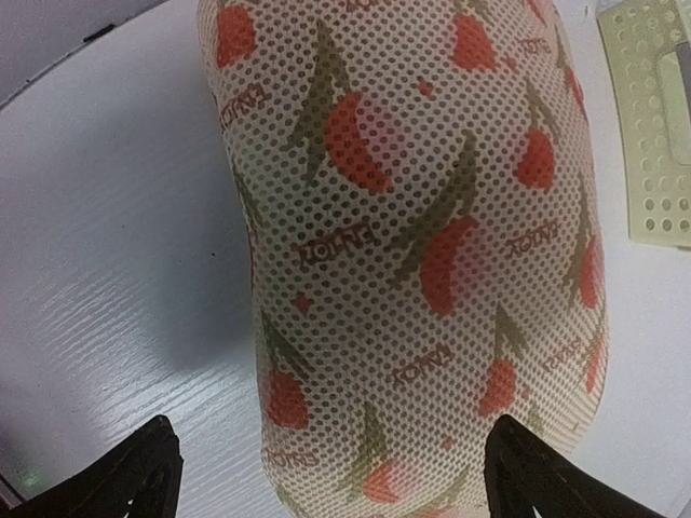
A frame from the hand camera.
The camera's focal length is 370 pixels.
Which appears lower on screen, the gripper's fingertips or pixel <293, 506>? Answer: Pixel <293, 506>.
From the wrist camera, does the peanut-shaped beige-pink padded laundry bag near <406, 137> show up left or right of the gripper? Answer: Right.
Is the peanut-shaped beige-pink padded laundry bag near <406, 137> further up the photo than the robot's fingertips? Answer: Yes.
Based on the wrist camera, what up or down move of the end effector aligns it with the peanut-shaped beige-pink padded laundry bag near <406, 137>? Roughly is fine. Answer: 7 cm up.
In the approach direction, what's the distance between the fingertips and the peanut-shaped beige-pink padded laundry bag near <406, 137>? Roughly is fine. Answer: 4 cm.
